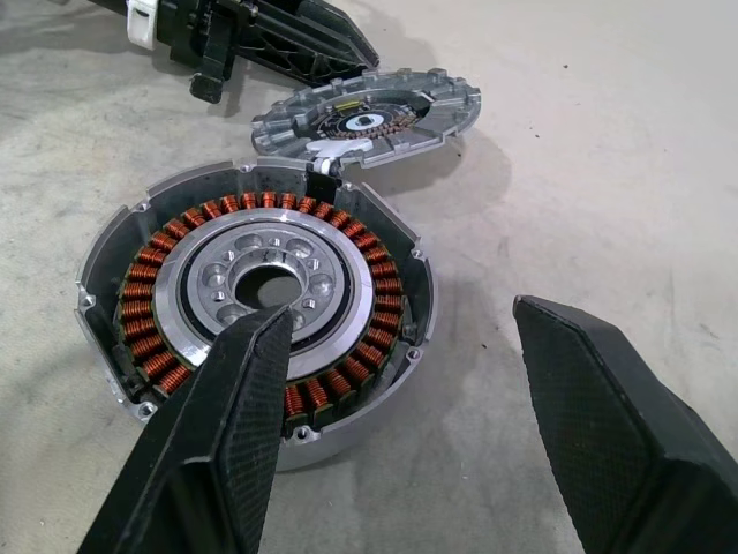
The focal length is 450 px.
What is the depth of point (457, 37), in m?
0.262
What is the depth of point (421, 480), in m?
0.113
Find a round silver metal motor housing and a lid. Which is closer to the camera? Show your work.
Round silver metal motor housing: at (201, 274), depth ≈ 11.9 cm
Lid: at (370, 120), depth ≈ 17.4 cm
Compare the depths: 11.9 < 17.4
Closer: round silver metal motor housing
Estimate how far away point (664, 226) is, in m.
0.182
